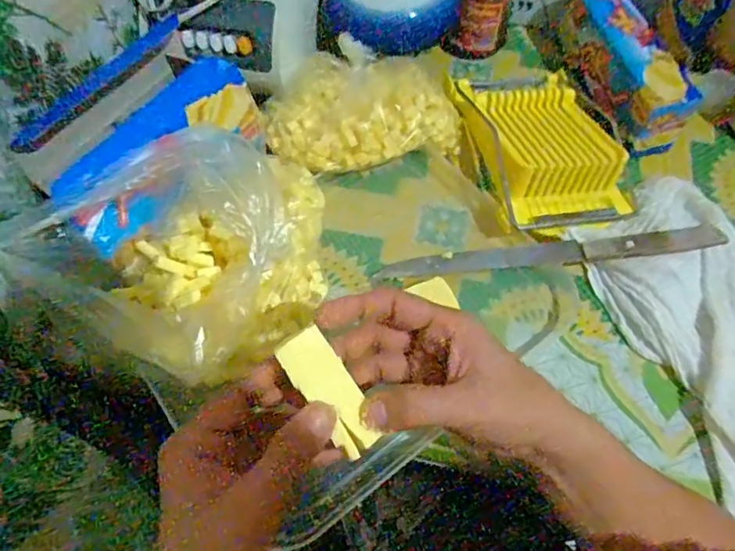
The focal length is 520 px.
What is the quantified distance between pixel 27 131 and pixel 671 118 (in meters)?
0.524

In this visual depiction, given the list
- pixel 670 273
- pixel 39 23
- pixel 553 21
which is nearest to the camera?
pixel 39 23

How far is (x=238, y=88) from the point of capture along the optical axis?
1.394ft

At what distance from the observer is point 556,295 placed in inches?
17.07

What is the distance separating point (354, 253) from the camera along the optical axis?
1.491 ft

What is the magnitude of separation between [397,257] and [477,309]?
79 millimetres

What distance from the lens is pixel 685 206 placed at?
1.493 feet

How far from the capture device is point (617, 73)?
1.608ft

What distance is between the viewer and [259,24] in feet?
1.544

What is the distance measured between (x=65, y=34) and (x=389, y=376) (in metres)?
0.344

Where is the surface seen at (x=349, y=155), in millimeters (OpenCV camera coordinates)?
(-16, -104, 453)

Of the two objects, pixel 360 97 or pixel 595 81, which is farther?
pixel 595 81

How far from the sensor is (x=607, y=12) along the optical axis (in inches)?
19.71

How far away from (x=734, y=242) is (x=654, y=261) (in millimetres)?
76

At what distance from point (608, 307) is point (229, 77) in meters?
0.354

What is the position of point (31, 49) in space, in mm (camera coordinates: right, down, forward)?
(-239, -161, 373)

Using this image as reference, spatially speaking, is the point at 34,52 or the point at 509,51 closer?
the point at 34,52

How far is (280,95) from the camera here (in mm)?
480

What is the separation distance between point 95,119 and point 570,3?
47.3 centimetres

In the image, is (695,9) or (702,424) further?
(695,9)

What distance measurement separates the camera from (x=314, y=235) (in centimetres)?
41.5

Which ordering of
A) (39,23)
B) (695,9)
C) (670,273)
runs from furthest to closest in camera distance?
1. (695,9)
2. (670,273)
3. (39,23)

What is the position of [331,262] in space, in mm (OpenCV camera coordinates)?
(-31, -11, 451)
